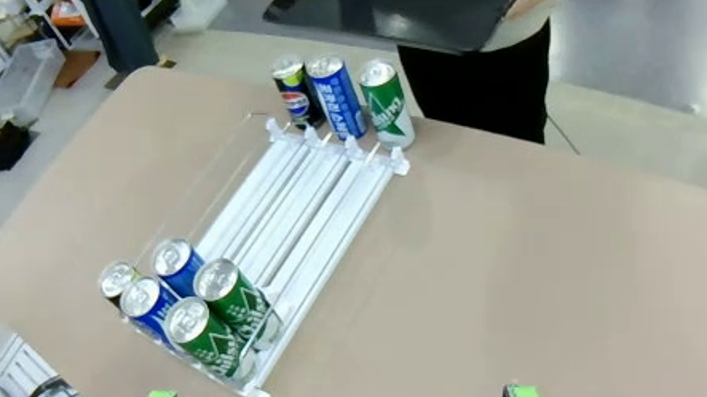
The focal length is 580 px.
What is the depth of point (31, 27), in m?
3.699
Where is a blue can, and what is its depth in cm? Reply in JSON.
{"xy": [176, 262], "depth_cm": 61.6}
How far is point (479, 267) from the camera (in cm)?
67.5
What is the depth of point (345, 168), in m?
0.816
